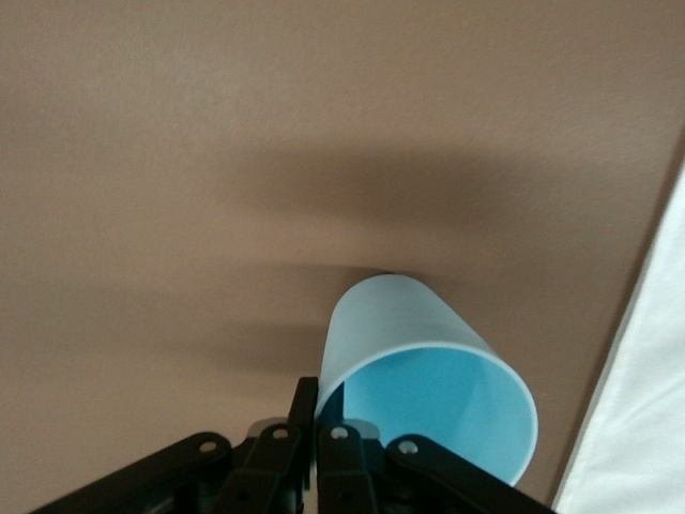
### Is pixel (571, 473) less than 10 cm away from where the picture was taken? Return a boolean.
False

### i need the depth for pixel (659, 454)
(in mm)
245 mm.

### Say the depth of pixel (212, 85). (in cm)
17.9 cm.

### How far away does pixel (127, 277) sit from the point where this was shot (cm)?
20.1 cm.

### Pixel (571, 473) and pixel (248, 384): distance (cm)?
19.6 cm.

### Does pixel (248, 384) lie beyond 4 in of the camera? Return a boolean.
True

